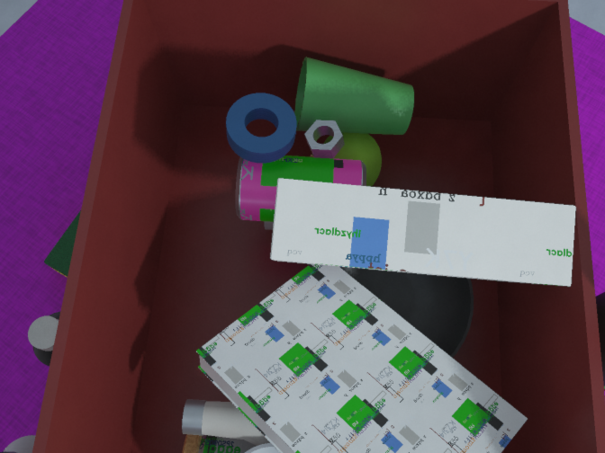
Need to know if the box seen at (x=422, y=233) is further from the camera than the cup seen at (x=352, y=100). nope
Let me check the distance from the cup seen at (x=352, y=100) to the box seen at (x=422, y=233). Around 0.218 m, point to point.
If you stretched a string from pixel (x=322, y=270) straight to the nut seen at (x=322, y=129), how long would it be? I get 0.136 m.
